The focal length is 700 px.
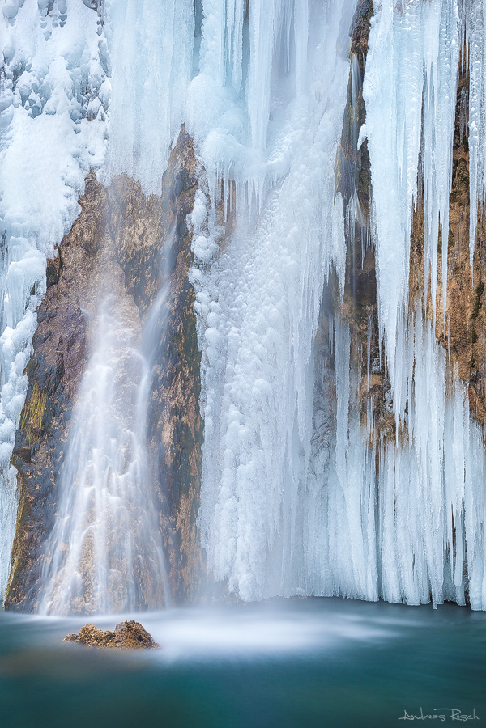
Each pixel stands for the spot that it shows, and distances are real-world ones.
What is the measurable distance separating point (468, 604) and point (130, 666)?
16.6 ft

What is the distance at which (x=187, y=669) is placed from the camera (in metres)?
5.71

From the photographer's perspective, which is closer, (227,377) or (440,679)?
(440,679)

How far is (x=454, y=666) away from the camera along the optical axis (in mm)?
6141

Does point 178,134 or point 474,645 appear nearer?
point 474,645

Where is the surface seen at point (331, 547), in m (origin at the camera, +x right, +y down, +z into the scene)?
(1.23, 2.54, 9.67)

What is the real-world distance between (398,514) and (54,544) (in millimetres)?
4373

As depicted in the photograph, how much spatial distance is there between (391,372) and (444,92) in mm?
3152

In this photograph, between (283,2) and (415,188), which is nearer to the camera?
(415,188)

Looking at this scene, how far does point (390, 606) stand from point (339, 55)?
23.6ft

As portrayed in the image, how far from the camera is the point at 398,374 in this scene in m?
8.38

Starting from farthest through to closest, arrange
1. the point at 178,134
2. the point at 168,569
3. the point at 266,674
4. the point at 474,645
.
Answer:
the point at 178,134 → the point at 168,569 → the point at 474,645 → the point at 266,674

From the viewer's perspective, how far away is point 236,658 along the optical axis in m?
6.05

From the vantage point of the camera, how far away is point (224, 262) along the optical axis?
9.49m

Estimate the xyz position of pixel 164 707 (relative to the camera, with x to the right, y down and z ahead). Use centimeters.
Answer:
(-55, 240, 487)

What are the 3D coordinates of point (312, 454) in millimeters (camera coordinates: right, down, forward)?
(1000, 1303, 10078)

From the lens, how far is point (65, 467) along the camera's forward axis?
362 inches

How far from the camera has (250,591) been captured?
8586mm

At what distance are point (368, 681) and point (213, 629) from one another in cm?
214

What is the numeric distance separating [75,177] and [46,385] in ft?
10.9

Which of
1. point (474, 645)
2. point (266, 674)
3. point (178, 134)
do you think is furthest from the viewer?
point (178, 134)

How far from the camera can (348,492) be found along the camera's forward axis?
9406 millimetres

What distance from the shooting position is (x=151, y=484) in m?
9.02
